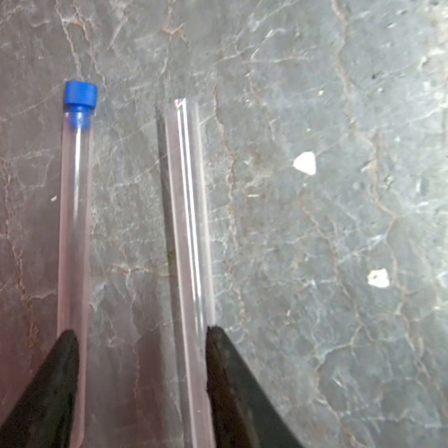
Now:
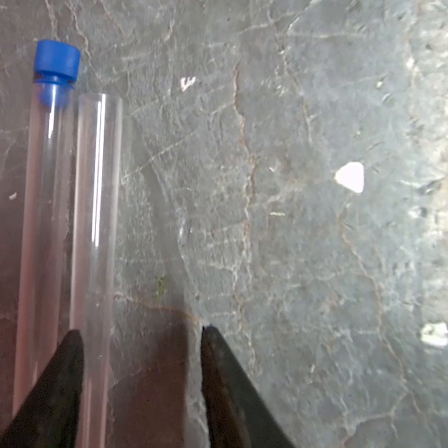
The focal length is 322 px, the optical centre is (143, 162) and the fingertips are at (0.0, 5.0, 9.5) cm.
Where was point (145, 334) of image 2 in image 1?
[159, 297]
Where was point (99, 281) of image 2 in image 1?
[123, 258]
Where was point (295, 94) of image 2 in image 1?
[259, 105]
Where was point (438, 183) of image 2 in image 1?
[370, 163]
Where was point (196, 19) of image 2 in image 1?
[183, 56]
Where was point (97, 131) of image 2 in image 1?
[114, 144]
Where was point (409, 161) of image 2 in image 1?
[348, 148]
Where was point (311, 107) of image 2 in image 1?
[272, 114]
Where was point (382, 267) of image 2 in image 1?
[334, 230]
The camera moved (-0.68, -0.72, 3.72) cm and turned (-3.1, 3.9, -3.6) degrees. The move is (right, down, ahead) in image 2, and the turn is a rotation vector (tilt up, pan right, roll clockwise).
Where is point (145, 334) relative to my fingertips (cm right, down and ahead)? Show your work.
In image 1: (159, 297)
Lens distortion: small
With the camera's turn undone = (159, 297) rotated by (3.1, -3.9, 3.6) degrees = (129, 277)
Disparity in y = 277 - 334 = -57 px
Pixels from centre = 277 - 162 = 115 px
Depth = (focal length · move down - pixels from centre · move ahead) / disparity = (322 · (-0.72) - 115 · 3.72) / (-57) = (-231.84 - 427.8) / (-57) = -659.64 / (-57) = 11.6 cm
Right of the camera ≈ 0.0 cm
Down from the camera ≈ 5.8 cm
Offset = (right, down, depth) - fingertips = (0.0, 5.8, 11.6) - (0.0, 5.0, 9.5) = (0.0, 0.8, 2.1) cm
Between the fingers? maybe
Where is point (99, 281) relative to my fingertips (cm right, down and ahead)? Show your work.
In image 1: (123, 258)
Lens distortion: small
With the camera's turn undone = (123, 258) rotated by (3.1, -3.9, 3.6) degrees = (96, 238)
Disparity in y = 238 - 281 = -43 px
Pixels from centre = 238 - 162 = 76 px
Depth = (focal length · move down - pixels from centre · move ahead) / disparity = (322 · (-0.72) - 76 · 3.72) / (-43) = (-231.84 - 282.72) / (-43) = -514.56 / (-43) = 12.0 cm
Right of the camera ≈ -1.6 cm
Down from the camera ≈ 4.2 cm
Offset = (right, down, depth) - fingertips = (-1.6, 4.2, 12.0) - (0.0, 5.0, 9.5) = (-1.6, -0.8, 2.5) cm
Between the fingers? no
